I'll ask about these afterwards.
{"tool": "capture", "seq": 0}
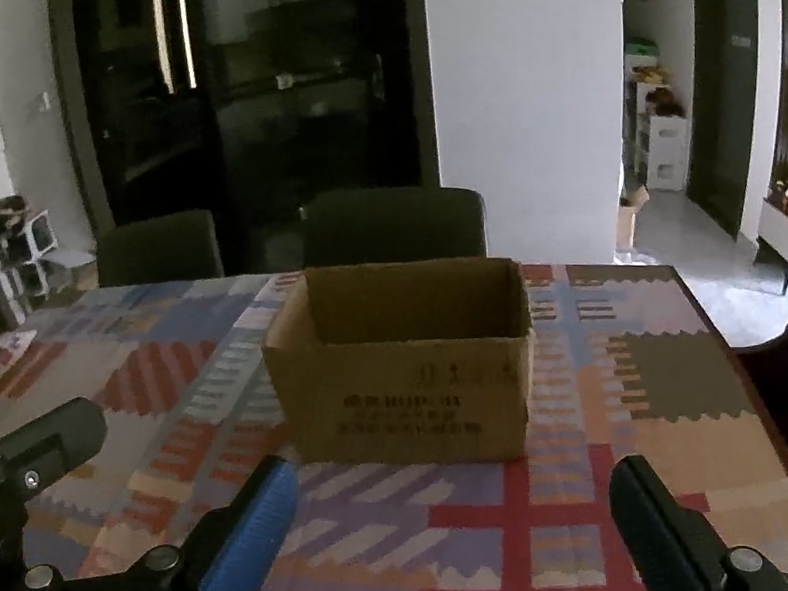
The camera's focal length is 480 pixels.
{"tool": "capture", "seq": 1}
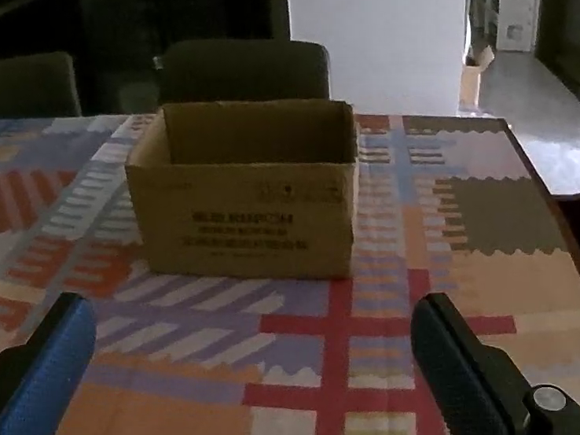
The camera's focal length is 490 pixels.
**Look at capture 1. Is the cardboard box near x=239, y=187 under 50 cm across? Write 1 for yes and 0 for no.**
1

